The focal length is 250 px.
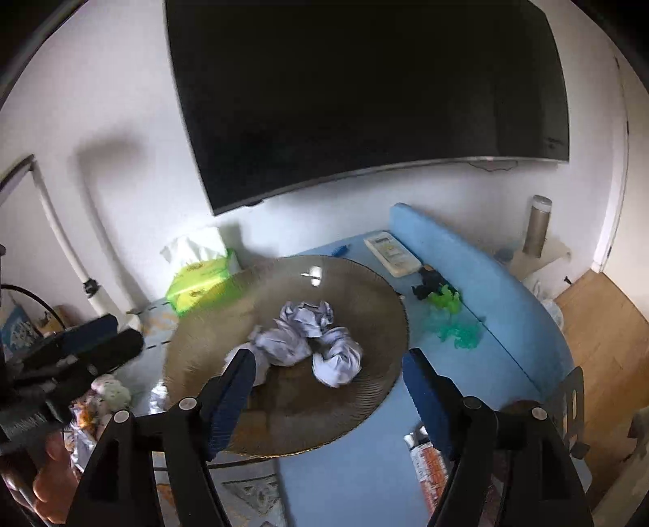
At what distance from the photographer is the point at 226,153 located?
0.282 meters

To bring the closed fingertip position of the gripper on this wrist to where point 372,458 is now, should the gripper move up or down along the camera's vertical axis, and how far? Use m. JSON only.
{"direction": "down", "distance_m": 0.136}

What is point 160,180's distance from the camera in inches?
13.43

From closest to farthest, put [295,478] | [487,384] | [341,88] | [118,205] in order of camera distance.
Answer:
[295,478] < [487,384] < [341,88] < [118,205]

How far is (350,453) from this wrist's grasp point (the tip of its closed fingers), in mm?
161

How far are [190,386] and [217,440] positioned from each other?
254 mm

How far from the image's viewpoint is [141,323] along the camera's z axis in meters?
0.456

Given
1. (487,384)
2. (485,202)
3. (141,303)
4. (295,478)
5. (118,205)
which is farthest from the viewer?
(485,202)

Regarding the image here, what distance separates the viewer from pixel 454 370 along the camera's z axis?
0.865ft

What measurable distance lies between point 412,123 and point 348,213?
0.734ft

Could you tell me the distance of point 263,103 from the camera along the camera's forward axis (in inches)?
10.09

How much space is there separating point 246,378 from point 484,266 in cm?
32.3

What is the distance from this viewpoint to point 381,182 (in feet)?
1.539

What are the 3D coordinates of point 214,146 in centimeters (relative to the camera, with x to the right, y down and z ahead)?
(-14.8, -18.5, 27.2)

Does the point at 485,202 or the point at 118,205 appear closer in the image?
the point at 118,205

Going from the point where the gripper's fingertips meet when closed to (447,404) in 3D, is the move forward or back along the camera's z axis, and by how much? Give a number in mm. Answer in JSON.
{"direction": "back", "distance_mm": 60}

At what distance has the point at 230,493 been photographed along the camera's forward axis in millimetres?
189

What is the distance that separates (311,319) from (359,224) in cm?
28.4

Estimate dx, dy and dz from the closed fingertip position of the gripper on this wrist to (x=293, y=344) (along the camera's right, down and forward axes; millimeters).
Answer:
(-40, 32, 163)

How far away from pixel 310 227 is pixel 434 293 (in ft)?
0.878

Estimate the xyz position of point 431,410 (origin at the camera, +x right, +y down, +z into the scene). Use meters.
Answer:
(0.036, 0.043, 0.075)

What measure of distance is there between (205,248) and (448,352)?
437 mm

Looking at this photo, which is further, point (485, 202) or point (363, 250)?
point (485, 202)

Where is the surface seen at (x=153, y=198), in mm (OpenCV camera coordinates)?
(-311, -159, 354)

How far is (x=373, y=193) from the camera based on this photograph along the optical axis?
0.480 m

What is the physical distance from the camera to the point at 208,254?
0.434m

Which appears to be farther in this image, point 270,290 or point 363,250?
point 363,250
